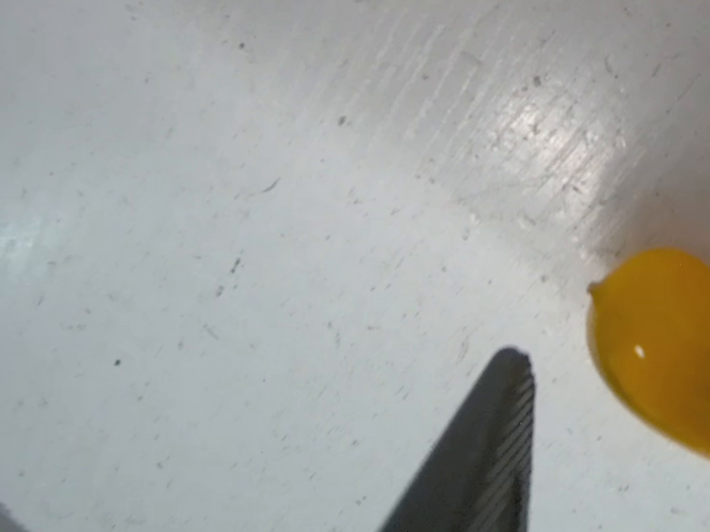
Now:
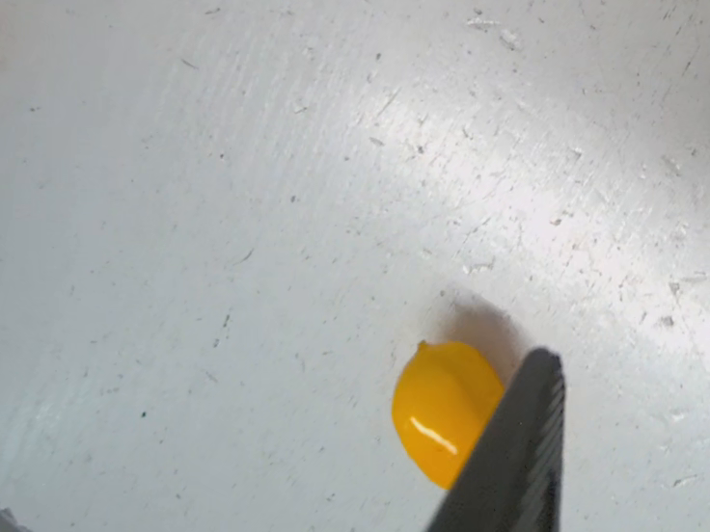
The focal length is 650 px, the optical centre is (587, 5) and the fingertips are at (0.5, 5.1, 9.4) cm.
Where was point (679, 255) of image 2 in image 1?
out of view
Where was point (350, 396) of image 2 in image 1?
[399, 384]
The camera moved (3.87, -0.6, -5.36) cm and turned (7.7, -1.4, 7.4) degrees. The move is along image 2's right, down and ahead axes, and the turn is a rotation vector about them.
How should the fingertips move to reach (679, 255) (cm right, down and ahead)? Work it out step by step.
In image 1: out of view, so can't triangulate
Depth by eye ≈ 15.4 cm
Right of the camera ≈ 2.2 cm
Down from the camera ≈ 5.5 cm
From the fingertips = (right, down, depth) - fingertips = (2.2, 5.5, 15.4) - (0.5, 5.1, 9.4) = (1.7, 0.4, 6.0) cm
Between the fingers? no
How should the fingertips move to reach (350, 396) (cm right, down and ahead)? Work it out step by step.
In image 1: (399, 384)
Lens distortion: small
With the camera's turn undone = (399, 384) rotated by (-7.7, 1.4, -7.4) degrees = (459, 532)
Shift in y = 532 - 396 = 136 px
Pixels from centre = 532 - 5 = 527 px
Depth = (focal length × move down - pixels from centre × move ahead) / shift = (650 × (-0.6) - 527 × (-5.36)) / 136 = (-390 - (-2824.72)) / 136 = 2434.72 / 136 = 17.9 cm
Right of the camera ≈ -6.6 cm
Down from the camera ≈ 10.1 cm
From the fingertips = (right, down, depth) - fingertips = (-6.6, 10.1, 17.9) - (0.5, 5.1, 9.4) = (-7.1, 5.0, 8.5) cm
Between the fingers? no
